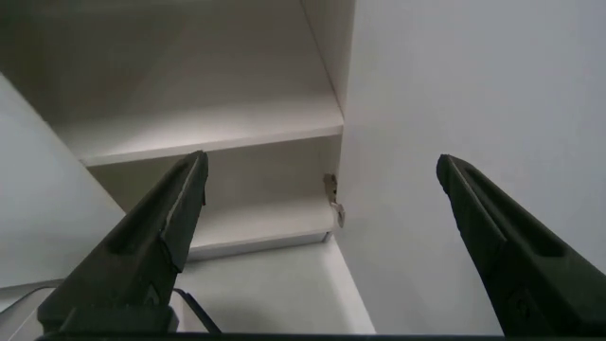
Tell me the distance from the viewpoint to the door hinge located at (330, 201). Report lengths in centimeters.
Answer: 60.7 centimeters.
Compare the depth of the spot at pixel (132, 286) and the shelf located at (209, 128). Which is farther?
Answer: The shelf located at (209, 128).
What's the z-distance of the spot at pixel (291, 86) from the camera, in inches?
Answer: 20.0 inches.
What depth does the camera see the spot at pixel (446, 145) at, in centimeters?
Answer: 23.1 centimeters.
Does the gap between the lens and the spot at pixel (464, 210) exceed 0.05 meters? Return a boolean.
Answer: True
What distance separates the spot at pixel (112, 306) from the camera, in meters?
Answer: 0.062 meters.
